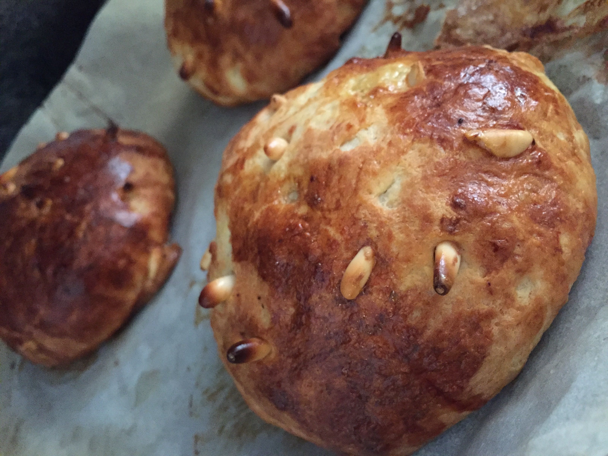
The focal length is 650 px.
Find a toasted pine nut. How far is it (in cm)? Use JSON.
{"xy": [501, 141], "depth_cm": 14.1}
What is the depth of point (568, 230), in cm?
14.4
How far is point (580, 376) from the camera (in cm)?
13.3
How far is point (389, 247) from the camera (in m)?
0.144
